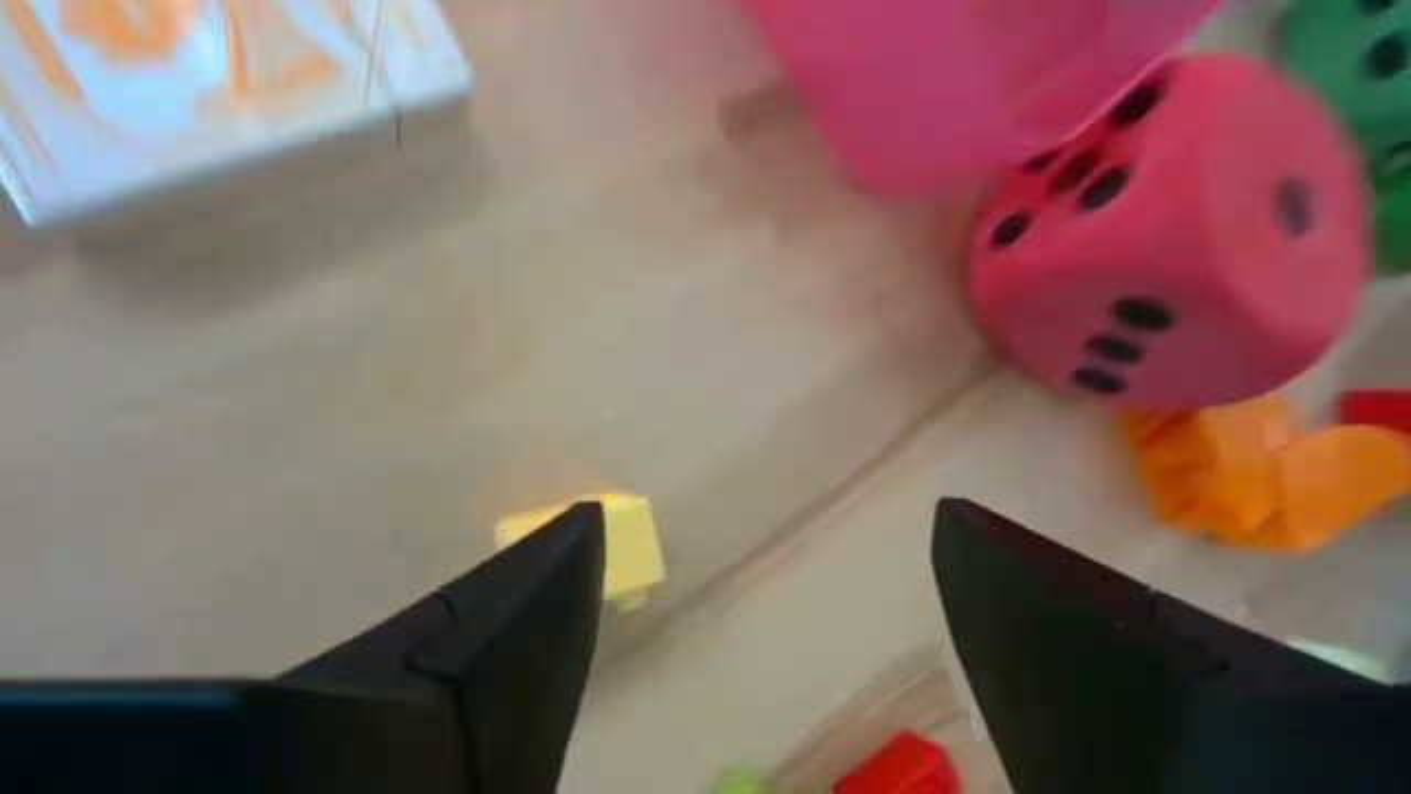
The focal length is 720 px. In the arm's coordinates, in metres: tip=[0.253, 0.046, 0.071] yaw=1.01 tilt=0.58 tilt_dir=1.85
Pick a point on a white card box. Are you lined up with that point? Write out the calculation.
White card box: pixel (223, 91)
Going straight down, the gripper lands at: (650, 502)
Error right in the picture ≈ -0.090 m
Error up in the picture ≈ 0.087 m
Picture right, in the arm's axes = (cos(yaw), sin(yaw)) = (cos(1.01), sin(1.01)) = (0.532, 0.847)
Picture up, in the arm's axes = (-sin(yaw), cos(yaw)) = (-0.847, 0.532)
Move = error right · picture right + error up · picture up = -0.090 · (0.532, 0.847) + 0.087 · (-0.847, 0.532) = (-0.122, -0.030) m
New position = tip + move = (0.253, 0.046) + (-0.122, -0.030) = (0.131, 0.016) m
Distance to move = √((-0.122)² + (-0.030)²) = 0.126 m
Lined up (within 0.02 m)? 0.126 ≥ 0.02, so no
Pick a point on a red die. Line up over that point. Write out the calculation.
Red die: pixel (1169, 230)
Going straight down, the gripper lands at: (650, 502)
Error right in the picture ≈ 0.125 m
Error up in the picture ≈ 0.068 m
Picture right, in the arm's axes = (cos(yaw), sin(yaw)) = (cos(1.01), sin(1.01)) = (0.532, 0.847)
Picture up, in the arm's axes = (-sin(yaw), cos(yaw)) = (-0.847, 0.532)
Move = error right · picture right + error up · picture up = 0.125 · (0.532, 0.847) + 0.068 · (-0.847, 0.532) = (0.009, 0.142) m
New position = tip + move = (0.253, 0.046) + (0.009, 0.142) = (0.262, 0.188) m
Distance to move = √(0.009² + 0.142²) = 0.142 m
Lined up to begin with (within 0.02 m)? 0.142 ≥ 0.02, so no
